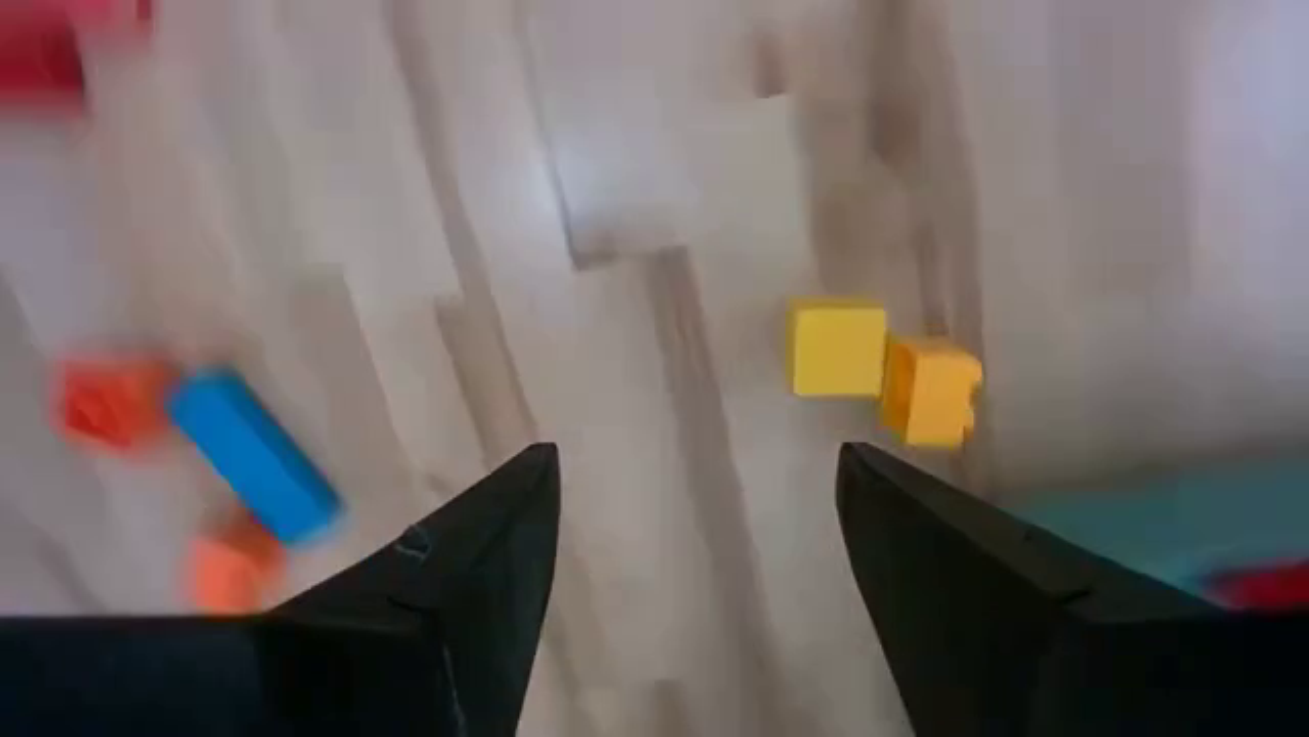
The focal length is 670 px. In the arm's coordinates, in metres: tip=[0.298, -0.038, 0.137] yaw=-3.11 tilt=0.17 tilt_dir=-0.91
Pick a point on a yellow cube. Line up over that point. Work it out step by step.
Yellow cube: at (839, 324)
Where the gripper would land: (720, 328)
Offset right in the picture ≈ 0.039 m
Offset up in the picture ≈ 0.007 m
Picture right, in the arm's axes = (cos(yaw), sin(yaw)) = (cos(-3.11), sin(-3.11)) = (-1.000, -0.032)
Picture up, in the arm's axes = (-sin(yaw), cos(yaw)) = (0.032, -1.000)
Move = offset right · picture right + offset up · picture up = 0.039 · (-1.000, -0.032) + 0.007 · (0.032, -1.000) = (-0.039, -0.008) m
Target = tip + move = (0.298, -0.038) + (-0.039, -0.008) = (0.259, -0.046) m
Distance to move = √((-0.039)² + (-0.008)²) = 0.040 m
Lined up before moving (within 0.02 m)? 0.040 ≥ 0.02, so no
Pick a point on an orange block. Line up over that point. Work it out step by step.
Orange block: at (238, 555)
Where the gripper would land: (720, 328)
Offset right in the picture ≈ -0.186 m
Offset up in the picture ≈ -0.089 m
Picture right, in the arm's axes = (cos(yaw), sin(yaw)) = (cos(-3.11), sin(-3.11)) = (-1.000, -0.032)
Picture up, in the arm's axes = (-sin(yaw), cos(yaw)) = (0.032, -1.000)
Move = offset right · picture right + offset up · picture up = -0.186 · (-1.000, -0.032) + (-0.089) · (0.032, -1.000) = (0.183, 0.095) m
Target = tip + move = (0.298, -0.038) + (0.183, 0.095) = (0.481, 0.057) m
Distance to move = √(0.183² + 0.095²) = 0.206 m
Lined up before moving (within 0.02 m)? 0.206 ≥ 0.02, so no
